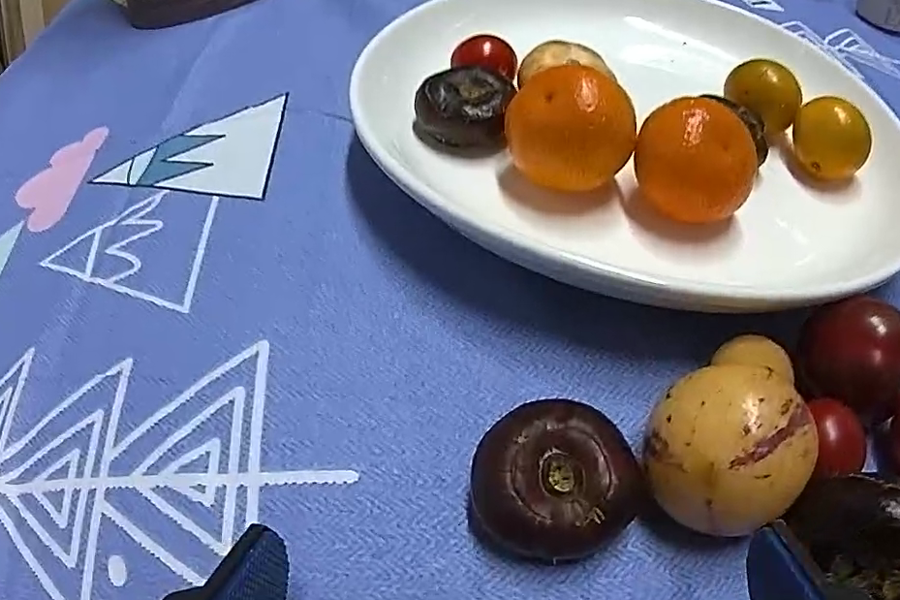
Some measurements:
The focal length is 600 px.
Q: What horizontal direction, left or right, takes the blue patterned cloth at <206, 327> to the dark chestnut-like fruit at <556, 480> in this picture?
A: right
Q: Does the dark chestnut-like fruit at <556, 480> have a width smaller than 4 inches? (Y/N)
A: Y
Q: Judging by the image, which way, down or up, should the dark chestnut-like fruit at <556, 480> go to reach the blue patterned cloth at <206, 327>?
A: up
